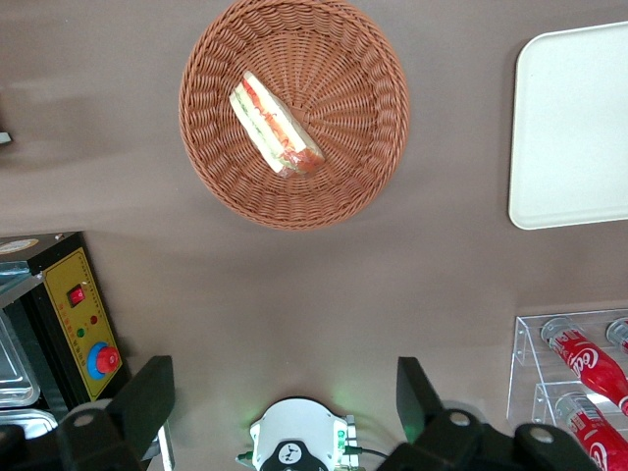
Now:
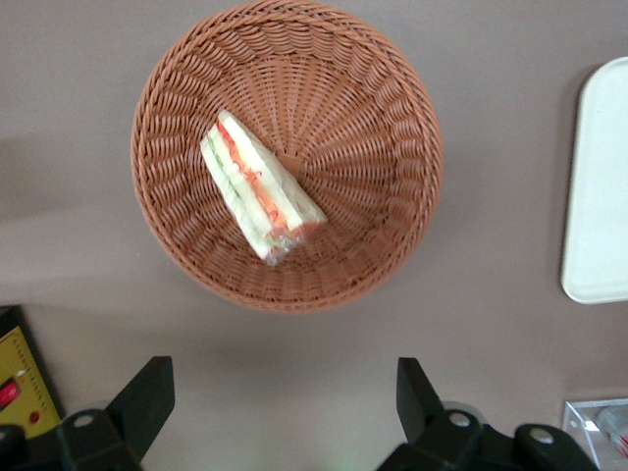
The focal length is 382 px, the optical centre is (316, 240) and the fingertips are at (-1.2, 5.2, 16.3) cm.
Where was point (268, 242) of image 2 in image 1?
[281, 161]
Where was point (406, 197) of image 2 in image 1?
[384, 139]
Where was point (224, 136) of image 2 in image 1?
[248, 90]
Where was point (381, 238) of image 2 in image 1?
[365, 173]
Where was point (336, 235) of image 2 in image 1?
[331, 172]
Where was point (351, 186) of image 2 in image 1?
[343, 132]
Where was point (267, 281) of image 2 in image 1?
[278, 207]
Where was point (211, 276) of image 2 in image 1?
[235, 200]
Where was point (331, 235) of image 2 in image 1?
[327, 172]
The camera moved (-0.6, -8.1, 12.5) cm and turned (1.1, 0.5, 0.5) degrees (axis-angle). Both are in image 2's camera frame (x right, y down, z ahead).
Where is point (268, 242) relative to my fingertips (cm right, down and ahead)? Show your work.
Same point in image 1: (281, 161)
Lens distortion: small
With the camera's turn undone = (281, 161) rotated by (-1.1, -0.5, -0.5) degrees = (277, 169)
Shift in y = 169 - 242 = -73 px
Pixels from centre = 169 - 240 = -71 px
Depth = (focal length × move down - pixels from centre × move ahead) / shift = (382 × (-8.1) - (-71) × 12.5) / (-73) = (-3094.2 - (-887.5)) / (-73) = -2206.7 / (-73) = 30.2 cm
Right of the camera = (x - centre x) × depth / focal length = (268 - 316) × 30.2 / 382 = -3.8 cm
Down from the camera = (y - centre y) × depth / focal length = (242 - 240) × 30.2 / 382 = 0.2 cm
Offset = (right, down, depth) - fingertips = (-3.8, 0.2, 30.2) - (-1.2, 5.2, 16.3) = (-2.6, -5.0, 13.9) cm
Is that point where the fingertips would close? no
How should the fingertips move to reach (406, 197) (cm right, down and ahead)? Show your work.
Same point in image 1: (384, 139)
Lens distortion: small
With the camera's turn undone = (384, 139) rotated by (-1.1, -0.5, -0.5) degrees = (379, 146)
Shift in y = 146 - 197 = -51 px
Pixels from centre = 146 - 240 = -94 px
Depth = (focal length × move down - pixels from centre × move ahead) / shift = (382 × (-8.1) - (-94) × 12.5) / (-51) = (-3094.2 - (-1175)) / (-51) = -1919.2 / (-51) = 37.6 cm
Right of the camera = (x - centre x) × depth / focal length = (406 - 316) × 37.6 / 382 = 8.9 cm
Down from the camera = (y - centre y) × depth / focal length = (197 - 240) × 37.6 / 382 = -4.2 cm
Offset = (right, down, depth) - fingertips = (8.9, -4.2, 37.6) - (-1.2, 5.2, 16.3) = (10.1, -9.4, 21.3) cm
Is that point where the fingertips would close? no
